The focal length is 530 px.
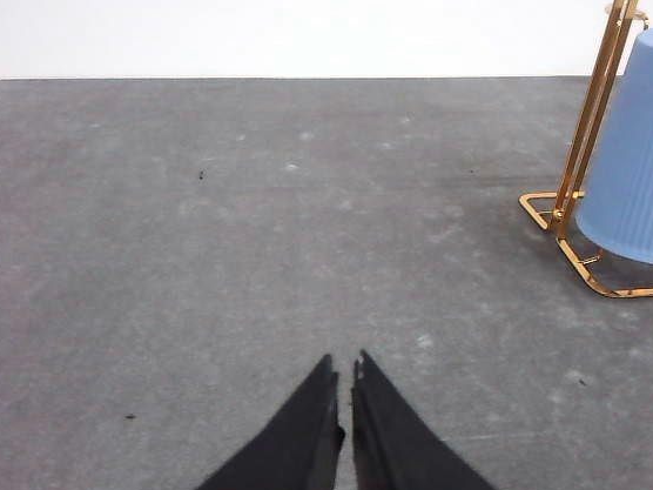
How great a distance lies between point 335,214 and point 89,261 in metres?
0.17

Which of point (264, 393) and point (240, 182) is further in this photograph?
point (240, 182)

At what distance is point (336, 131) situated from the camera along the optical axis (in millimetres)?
548

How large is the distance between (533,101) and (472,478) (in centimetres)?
62.9

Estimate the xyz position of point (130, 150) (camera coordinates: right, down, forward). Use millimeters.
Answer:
(-180, -87, 499)

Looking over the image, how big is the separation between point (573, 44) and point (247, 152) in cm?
48.3

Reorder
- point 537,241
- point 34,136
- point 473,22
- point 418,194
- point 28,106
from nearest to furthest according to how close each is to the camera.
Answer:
point 537,241 < point 418,194 < point 34,136 < point 28,106 < point 473,22

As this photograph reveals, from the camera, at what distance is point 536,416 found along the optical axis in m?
0.25

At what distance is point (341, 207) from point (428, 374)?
0.581 feet

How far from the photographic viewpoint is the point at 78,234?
38.0 cm

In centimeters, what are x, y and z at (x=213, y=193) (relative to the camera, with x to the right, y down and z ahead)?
(-9.1, -4.2, 43.3)

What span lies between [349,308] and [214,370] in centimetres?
8.6

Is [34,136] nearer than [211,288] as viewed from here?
No

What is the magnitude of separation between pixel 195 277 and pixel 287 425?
0.850 ft

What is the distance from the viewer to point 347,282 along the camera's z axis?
1.104 ft

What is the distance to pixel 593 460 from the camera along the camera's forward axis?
231 millimetres

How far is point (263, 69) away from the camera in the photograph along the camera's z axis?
0.69 m

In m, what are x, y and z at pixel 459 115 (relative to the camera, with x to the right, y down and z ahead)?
(0.148, -0.144, 0.590)

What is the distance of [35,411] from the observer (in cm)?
25.3

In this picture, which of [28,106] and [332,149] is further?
[28,106]

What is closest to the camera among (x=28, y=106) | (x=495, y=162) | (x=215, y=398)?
(x=215, y=398)

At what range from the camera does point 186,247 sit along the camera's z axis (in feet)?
1.21

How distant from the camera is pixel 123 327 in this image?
11.87 inches
